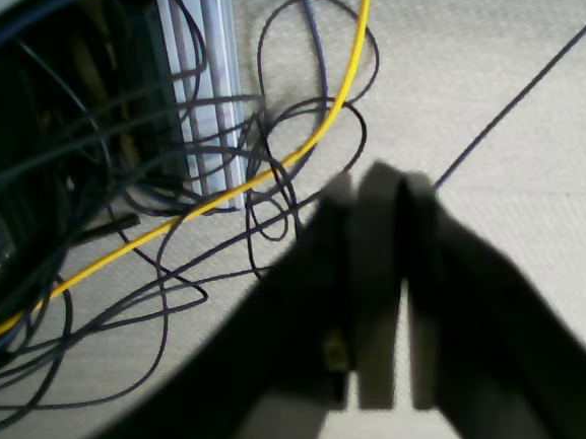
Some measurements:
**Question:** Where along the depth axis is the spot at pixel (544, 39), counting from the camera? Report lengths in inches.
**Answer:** about 21.4 in

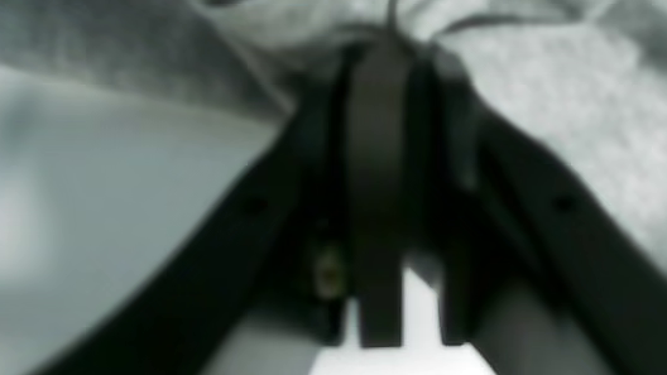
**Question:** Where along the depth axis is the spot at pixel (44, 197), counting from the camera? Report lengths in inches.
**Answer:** about 5.4 in

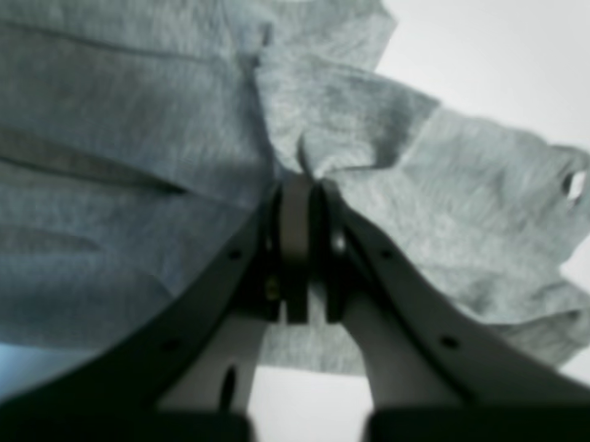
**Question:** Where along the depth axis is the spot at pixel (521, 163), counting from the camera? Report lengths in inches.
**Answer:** about 6.9 in

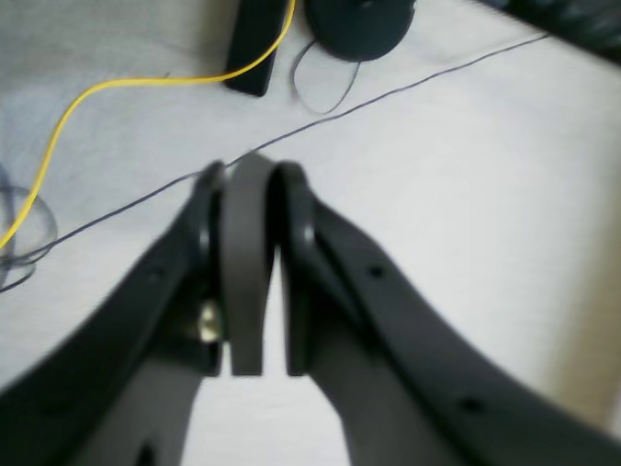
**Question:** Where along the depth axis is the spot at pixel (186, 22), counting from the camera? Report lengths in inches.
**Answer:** about 21.5 in

